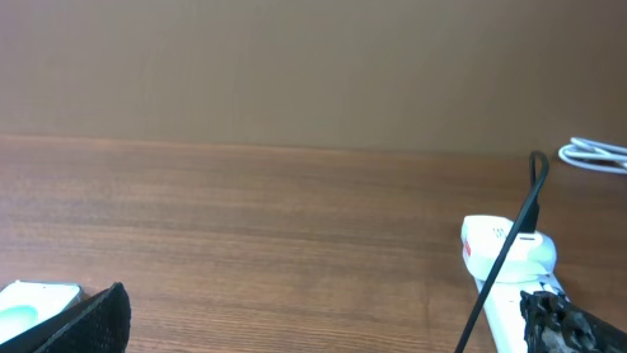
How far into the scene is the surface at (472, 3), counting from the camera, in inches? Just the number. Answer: 21.0
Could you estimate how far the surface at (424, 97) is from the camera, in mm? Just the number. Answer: 601
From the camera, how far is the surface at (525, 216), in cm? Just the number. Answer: 34.3
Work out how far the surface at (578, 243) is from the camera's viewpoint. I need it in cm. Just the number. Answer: 43.2
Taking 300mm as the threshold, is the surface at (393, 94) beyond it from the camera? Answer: yes
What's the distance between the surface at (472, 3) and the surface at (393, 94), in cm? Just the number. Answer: 16.2
